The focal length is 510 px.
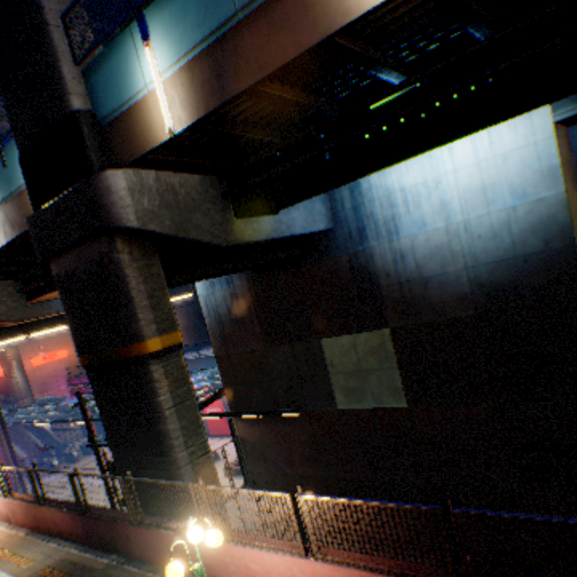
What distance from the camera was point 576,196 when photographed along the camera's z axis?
55.5 ft

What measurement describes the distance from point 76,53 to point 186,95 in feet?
12.9

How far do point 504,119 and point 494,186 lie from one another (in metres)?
4.14

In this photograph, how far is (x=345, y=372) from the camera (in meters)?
20.5

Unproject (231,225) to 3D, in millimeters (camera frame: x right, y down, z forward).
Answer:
(-1725, -1766, 15260)

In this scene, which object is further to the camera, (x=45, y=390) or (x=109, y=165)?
(x=45, y=390)

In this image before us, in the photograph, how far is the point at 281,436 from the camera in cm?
2300

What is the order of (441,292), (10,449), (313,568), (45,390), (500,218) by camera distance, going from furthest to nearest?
(45,390) > (10,449) > (441,292) > (500,218) > (313,568)

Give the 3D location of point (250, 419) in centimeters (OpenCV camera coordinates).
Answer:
(-185, 632, 2393)

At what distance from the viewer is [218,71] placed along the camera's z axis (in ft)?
34.8

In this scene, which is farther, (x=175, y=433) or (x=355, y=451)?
(x=355, y=451)

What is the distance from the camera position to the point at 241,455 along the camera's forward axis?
25.7 metres

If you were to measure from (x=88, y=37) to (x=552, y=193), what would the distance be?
13.1m

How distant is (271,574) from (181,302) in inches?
2605

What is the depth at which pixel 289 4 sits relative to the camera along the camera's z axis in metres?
9.54

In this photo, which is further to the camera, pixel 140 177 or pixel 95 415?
pixel 95 415

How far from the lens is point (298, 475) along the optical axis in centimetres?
2277

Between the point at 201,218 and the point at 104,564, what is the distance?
940 centimetres

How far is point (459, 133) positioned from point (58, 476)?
142 ft

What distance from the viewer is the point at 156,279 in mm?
13267

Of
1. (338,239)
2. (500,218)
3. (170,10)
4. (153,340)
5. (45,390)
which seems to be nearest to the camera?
(170,10)

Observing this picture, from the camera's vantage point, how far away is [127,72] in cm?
1205

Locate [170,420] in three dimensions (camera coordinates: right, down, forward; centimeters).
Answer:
(-309, 347, 1279)
